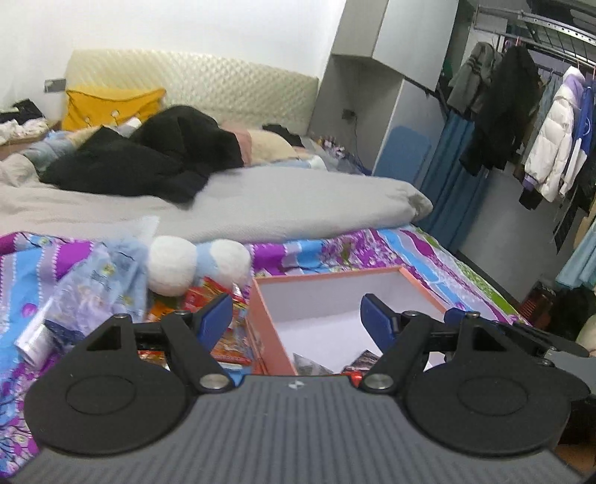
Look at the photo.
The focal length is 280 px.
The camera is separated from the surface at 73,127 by 113 centimetres.
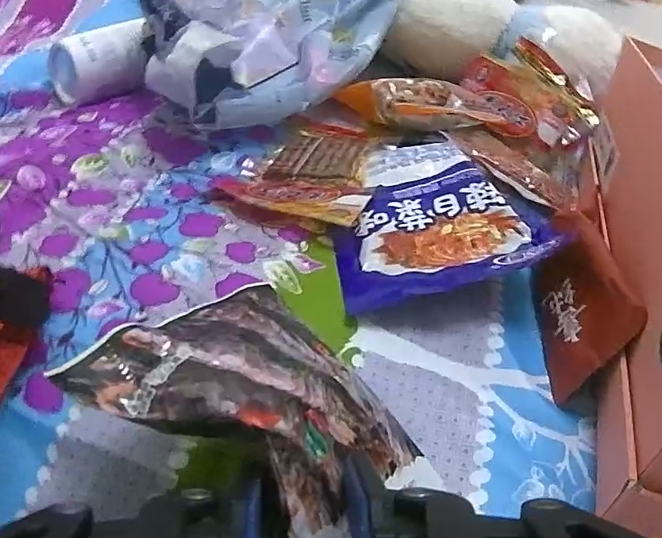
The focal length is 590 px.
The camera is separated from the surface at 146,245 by 28 centimetres.
